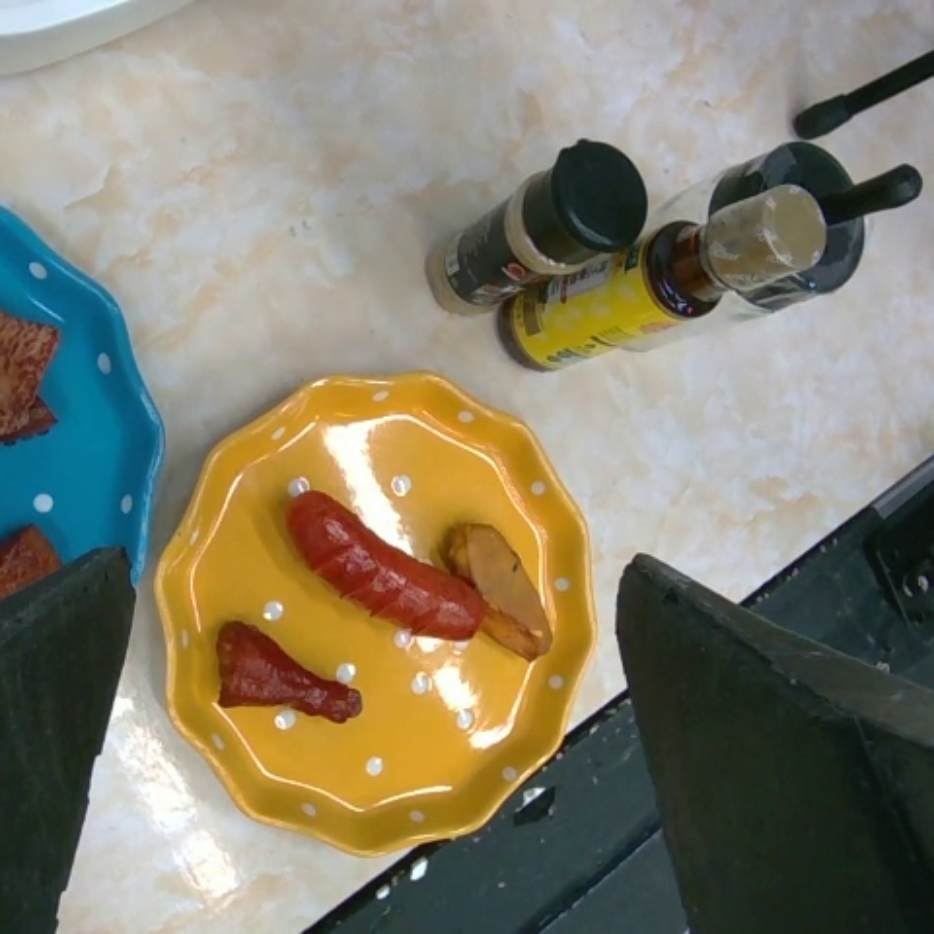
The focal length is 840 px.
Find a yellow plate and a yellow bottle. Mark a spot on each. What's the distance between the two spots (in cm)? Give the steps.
Yellow plate: pixel (390, 779), depth ≈ 35.4 cm
Yellow bottle: pixel (652, 287), depth ≈ 30.6 cm
Gap across the image ≈ 21.9 cm
Depth gap = 35.4 - 30.6 = 4.8 cm
Total distance = √(gap across the image² + depth gap²) = √(21.9² + 4.8²) = 22.4 cm
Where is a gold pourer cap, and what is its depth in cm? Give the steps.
Position in the image: (767, 232)
Opposite edges: (747, 199), (777, 277)
Apparent size = √((777 - 747)² + (277 - 199)²) = 84 px
Actual size ≈ 2.7 cm
Depth = focal length × actual size / apparent size = 840 × 2.7 / 84 = 27.0 cm
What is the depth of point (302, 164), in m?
0.369
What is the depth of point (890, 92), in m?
0.452
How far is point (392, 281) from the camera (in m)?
0.382
